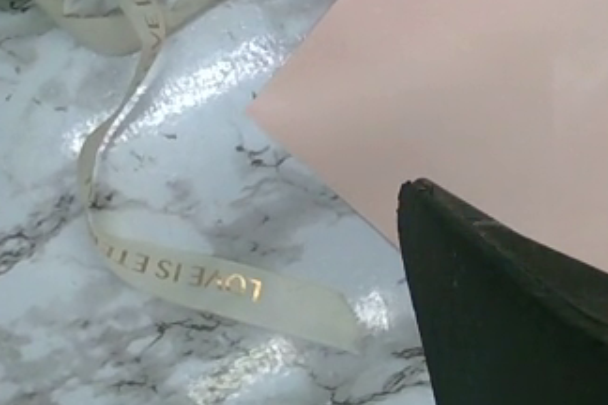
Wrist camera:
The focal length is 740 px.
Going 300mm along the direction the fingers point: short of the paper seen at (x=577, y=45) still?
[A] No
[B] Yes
[A]
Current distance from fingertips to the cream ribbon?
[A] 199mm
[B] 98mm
[A]
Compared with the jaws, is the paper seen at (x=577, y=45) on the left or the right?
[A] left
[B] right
[B]
